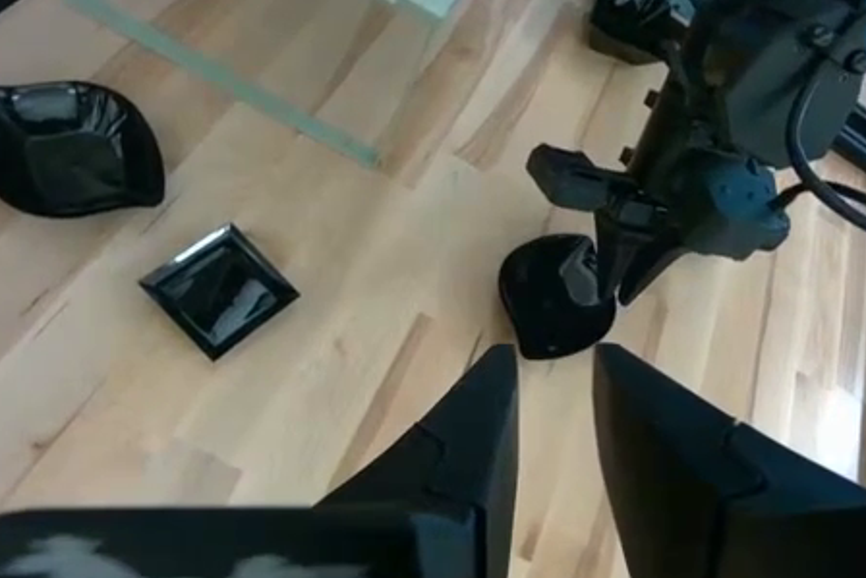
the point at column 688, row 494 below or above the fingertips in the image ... below
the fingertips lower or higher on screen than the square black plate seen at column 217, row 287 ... lower
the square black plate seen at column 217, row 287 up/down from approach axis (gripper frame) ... down 8 centimetres
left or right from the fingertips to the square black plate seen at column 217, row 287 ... left
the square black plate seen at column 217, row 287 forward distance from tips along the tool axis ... 24 centimetres
